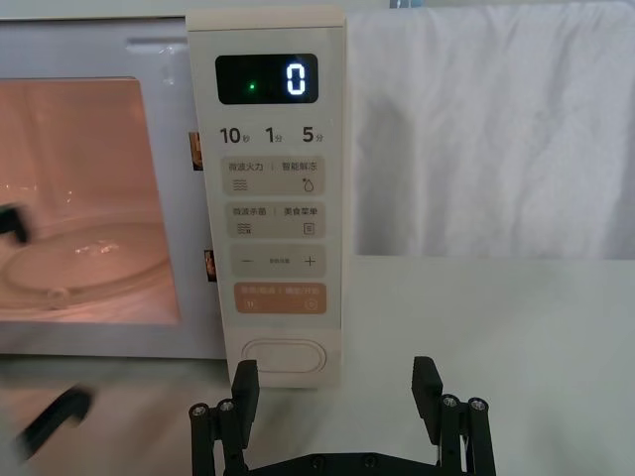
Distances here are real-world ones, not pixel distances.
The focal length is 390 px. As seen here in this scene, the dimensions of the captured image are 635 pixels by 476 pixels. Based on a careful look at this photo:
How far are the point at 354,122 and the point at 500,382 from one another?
37.2 centimetres

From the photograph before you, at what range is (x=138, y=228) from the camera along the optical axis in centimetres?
47.0

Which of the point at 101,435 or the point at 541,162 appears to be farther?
the point at 541,162

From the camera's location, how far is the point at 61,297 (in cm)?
33.0

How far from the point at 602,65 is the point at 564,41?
5.9 cm

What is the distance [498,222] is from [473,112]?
0.540ft

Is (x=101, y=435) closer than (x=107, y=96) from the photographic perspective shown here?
Yes

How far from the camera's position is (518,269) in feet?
1.56

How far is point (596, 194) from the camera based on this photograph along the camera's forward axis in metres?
0.54

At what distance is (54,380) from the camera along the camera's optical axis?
0.30 metres

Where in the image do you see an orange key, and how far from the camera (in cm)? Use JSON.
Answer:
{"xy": [280, 297], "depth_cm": 24.8}

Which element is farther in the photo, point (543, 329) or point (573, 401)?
point (543, 329)

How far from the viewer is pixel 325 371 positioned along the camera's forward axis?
0.27 meters

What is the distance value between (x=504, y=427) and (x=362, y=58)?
1.454ft

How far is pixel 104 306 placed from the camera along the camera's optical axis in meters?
0.32

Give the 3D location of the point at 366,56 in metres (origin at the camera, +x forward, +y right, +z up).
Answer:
(0.504, 0.065, 0.239)

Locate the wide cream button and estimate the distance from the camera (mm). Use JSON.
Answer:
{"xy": [284, 356], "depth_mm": 267}

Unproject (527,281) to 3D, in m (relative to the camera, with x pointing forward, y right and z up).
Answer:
(0.449, 0.244, -0.047)

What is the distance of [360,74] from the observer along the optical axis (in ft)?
1.69
